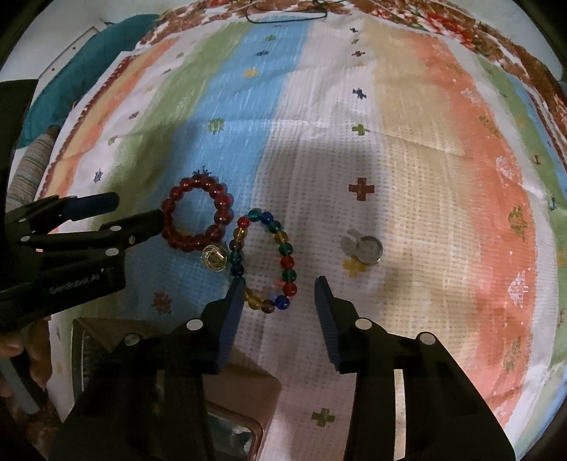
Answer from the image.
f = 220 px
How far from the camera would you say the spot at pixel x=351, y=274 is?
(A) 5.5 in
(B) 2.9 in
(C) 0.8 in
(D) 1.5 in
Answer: (A)
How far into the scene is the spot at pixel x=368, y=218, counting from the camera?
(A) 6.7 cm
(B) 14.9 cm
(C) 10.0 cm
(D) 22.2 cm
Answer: (B)
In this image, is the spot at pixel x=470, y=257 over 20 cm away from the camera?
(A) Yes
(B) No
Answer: (B)
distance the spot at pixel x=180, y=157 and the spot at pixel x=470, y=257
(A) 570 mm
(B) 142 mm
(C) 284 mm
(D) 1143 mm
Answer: (C)
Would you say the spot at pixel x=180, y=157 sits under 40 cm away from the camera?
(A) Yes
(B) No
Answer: (A)
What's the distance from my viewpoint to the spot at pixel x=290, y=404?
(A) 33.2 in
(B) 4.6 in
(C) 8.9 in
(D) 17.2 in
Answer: (B)
